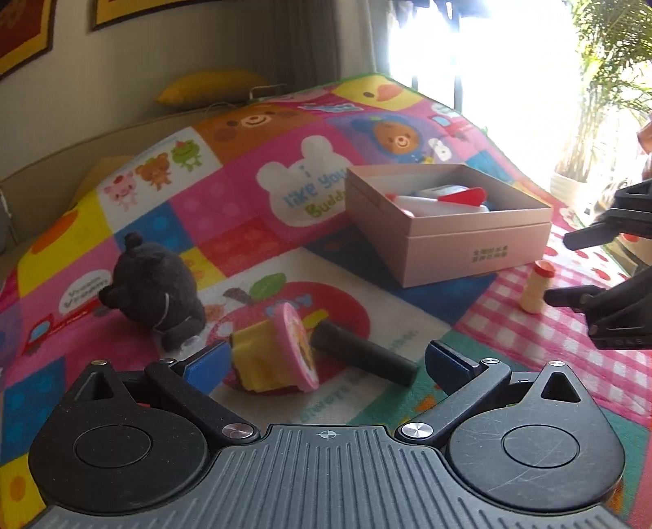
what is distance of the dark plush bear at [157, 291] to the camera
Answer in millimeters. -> That's 201 mm.
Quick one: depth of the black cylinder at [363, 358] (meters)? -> Depth: 0.188 m.
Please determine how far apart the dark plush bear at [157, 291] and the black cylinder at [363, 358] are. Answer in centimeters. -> 15.4 cm or so.
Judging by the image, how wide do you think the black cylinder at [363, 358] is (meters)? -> roughly 0.019 m
